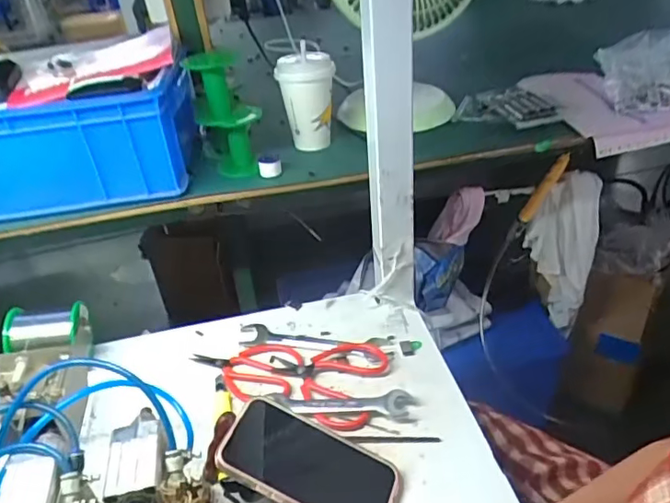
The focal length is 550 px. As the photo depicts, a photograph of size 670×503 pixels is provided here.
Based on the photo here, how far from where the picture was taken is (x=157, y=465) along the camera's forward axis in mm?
399

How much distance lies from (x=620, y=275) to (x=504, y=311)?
246 millimetres

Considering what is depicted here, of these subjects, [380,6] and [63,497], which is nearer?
[63,497]

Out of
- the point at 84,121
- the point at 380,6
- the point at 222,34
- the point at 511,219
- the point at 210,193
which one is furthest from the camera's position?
the point at 222,34

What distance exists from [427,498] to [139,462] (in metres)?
0.242

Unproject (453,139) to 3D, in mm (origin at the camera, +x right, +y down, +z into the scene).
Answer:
(171, -161, 790)

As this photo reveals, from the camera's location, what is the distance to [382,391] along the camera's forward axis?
0.573 metres

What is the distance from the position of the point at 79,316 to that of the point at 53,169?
16.7 centimetres

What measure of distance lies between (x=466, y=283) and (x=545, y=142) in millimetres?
431

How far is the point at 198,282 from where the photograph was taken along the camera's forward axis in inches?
67.04

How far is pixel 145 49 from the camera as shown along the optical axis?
764 mm

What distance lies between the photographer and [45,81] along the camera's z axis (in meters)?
0.720

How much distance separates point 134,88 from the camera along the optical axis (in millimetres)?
585

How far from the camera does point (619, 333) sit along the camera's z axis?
3.748ft

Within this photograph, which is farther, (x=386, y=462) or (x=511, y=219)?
(x=511, y=219)

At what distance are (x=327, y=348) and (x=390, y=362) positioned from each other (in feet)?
0.240

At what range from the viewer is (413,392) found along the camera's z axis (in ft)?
1.848

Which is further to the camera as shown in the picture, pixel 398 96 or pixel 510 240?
pixel 510 240

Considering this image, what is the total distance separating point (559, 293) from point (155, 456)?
2.872 ft

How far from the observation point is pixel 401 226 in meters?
0.613

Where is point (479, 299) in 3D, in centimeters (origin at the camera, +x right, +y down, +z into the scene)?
(29.0, 9.7, 110.3)

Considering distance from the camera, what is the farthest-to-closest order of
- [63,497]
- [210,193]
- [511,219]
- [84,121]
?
[511,219], [210,193], [84,121], [63,497]

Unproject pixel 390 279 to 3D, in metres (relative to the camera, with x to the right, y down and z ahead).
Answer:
(0.066, 0.033, 0.651)
